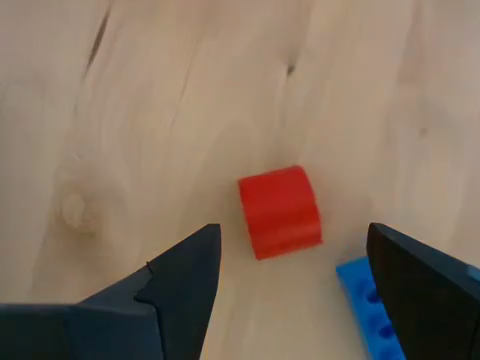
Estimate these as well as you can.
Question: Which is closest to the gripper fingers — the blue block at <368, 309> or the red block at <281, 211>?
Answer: The red block.

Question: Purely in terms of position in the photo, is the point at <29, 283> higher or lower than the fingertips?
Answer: Lower.

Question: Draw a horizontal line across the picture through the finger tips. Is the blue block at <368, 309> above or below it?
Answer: Below.

